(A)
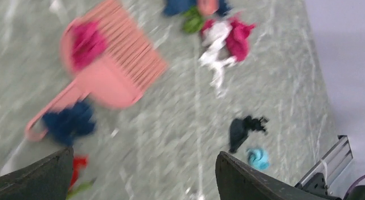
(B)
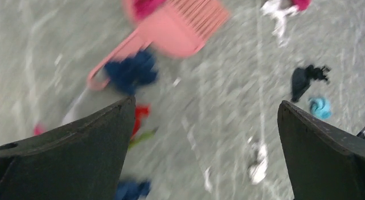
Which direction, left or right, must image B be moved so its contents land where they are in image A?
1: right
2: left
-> 2: left
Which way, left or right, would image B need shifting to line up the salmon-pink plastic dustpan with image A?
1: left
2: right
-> 1: left
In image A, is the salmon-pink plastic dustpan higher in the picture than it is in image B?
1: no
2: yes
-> 1: no
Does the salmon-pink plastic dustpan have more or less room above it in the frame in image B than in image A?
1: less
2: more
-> 1: less
